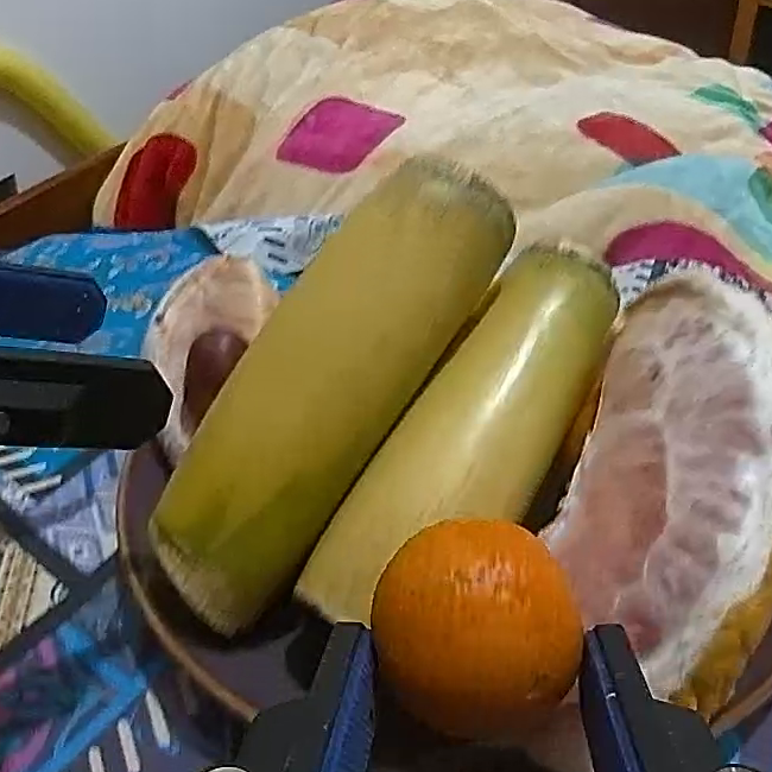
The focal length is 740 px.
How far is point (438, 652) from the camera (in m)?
0.11
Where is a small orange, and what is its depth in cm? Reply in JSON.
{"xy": [474, 621], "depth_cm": 10.7}
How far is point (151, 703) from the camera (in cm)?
15.4
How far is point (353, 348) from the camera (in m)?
0.15
